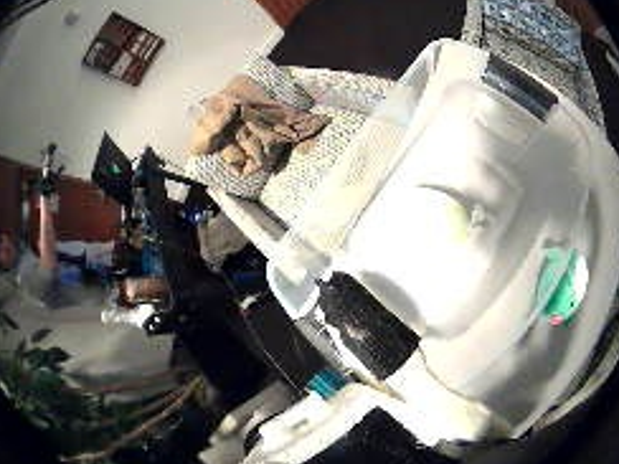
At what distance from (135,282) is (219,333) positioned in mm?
1128

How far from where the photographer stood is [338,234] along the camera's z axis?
1.170 feet

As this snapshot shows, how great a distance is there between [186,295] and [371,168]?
70.8cm

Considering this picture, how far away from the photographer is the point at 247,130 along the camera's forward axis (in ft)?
2.233

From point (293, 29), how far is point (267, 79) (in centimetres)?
200.7

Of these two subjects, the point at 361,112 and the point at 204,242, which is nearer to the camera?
the point at 361,112

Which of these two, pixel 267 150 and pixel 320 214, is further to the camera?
pixel 267 150

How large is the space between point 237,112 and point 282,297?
0.673 meters

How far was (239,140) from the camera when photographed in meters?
0.689

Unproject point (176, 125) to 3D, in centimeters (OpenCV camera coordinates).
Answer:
(-145.2, -111.4, 158.4)

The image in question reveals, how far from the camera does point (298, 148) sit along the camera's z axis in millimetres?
850

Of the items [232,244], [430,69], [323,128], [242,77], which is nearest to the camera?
[430,69]

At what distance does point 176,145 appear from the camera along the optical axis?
1.725 m

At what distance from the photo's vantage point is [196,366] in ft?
3.399

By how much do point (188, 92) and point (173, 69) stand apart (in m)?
0.307

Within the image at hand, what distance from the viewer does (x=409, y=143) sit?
32.4 centimetres

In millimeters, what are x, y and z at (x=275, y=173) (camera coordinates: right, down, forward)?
(-172, -291, 920)

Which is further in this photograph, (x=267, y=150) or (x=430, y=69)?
(x=267, y=150)

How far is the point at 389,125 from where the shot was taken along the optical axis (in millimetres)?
236

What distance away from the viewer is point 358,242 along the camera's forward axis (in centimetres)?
37.4

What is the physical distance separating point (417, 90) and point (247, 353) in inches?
71.43

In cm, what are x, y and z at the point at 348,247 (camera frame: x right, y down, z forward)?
(7.9, 3.1, 38.3)

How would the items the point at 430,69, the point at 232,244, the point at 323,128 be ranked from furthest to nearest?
the point at 232,244 > the point at 323,128 > the point at 430,69
